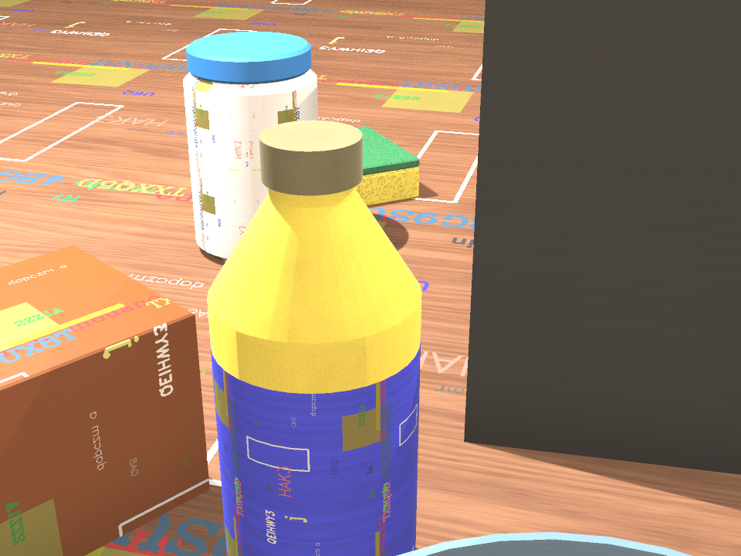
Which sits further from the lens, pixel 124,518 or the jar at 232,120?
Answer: the jar at 232,120
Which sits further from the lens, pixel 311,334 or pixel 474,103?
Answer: pixel 474,103
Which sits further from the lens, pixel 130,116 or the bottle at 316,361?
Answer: pixel 130,116
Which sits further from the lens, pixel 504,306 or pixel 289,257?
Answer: pixel 504,306
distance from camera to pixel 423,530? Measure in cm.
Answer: 38.7 cm
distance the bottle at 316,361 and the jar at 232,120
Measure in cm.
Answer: 30.4 cm
